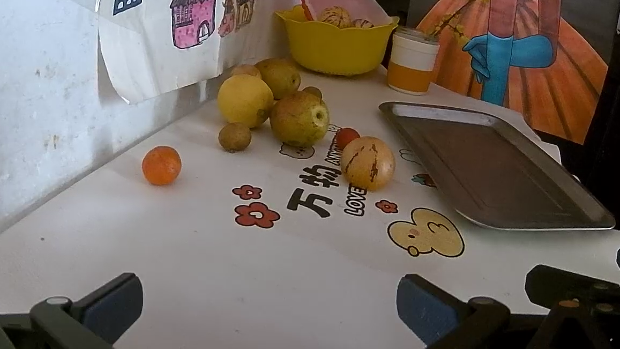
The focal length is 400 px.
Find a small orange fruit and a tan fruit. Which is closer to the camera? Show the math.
Small orange fruit: at (160, 165), depth ≈ 27.8 cm
Tan fruit: at (366, 160), depth ≈ 30.7 cm
Compare the depths: 27.8 < 30.7
Closer: small orange fruit
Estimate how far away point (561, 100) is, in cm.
84.2
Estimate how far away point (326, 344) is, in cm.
17.9
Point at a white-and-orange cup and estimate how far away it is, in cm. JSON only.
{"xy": [413, 49], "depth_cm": 60.0}
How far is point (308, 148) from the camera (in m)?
0.384
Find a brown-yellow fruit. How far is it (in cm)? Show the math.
Location: (300, 117)
Edges: (270, 119), (328, 119)
Size in pixels = 328 - 270 = 58 px
True size ≈ 5.4 cm
Depth = focal length * true size / size in pixels = 400 * 5.4 / 58 = 37.2 cm
